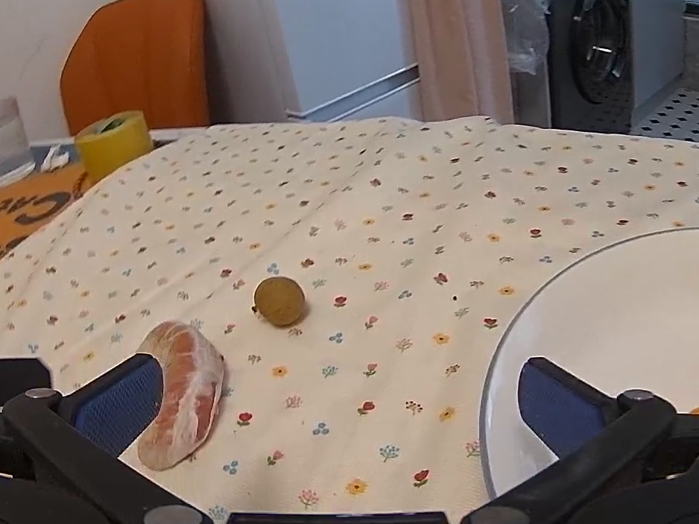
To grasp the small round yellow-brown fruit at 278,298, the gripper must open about 2.7 centimetres.
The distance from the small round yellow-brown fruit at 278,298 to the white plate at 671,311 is 19.5 centimetres.
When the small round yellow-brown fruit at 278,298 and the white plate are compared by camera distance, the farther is the small round yellow-brown fruit.
